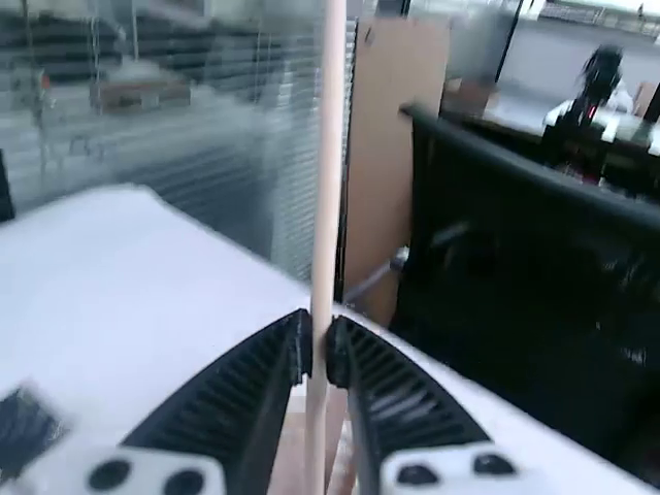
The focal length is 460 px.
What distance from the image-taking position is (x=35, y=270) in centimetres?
51.7

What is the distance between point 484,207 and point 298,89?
0.597 meters

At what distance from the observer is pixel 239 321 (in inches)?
19.60

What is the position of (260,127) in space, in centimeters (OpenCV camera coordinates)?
(-17.4, -26.4, 101.9)

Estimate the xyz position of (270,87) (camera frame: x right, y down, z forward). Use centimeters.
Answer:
(-14.9, -34.6, 100.3)

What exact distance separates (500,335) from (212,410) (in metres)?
0.732

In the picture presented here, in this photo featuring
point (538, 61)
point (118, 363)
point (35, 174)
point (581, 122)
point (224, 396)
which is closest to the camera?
point (224, 396)

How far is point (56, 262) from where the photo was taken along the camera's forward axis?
534 mm

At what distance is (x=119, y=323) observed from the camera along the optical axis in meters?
0.472

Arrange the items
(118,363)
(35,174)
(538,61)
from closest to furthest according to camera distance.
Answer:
(118,363)
(35,174)
(538,61)

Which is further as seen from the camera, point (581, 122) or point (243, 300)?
point (581, 122)

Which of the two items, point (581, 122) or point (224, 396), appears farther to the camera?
point (581, 122)

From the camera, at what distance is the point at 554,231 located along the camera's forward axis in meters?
0.605

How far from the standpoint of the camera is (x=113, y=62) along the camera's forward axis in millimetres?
700

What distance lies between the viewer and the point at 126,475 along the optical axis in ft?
0.238

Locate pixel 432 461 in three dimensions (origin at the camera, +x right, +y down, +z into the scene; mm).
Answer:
(15, 35, 77)

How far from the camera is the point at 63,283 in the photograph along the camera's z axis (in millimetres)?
508

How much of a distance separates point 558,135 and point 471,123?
0.262 m

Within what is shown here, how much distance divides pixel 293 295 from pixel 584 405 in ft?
1.645

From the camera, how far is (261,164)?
1.065 meters

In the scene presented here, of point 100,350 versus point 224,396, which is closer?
point 224,396

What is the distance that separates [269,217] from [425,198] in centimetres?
52.7

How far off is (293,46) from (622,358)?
2.782 ft
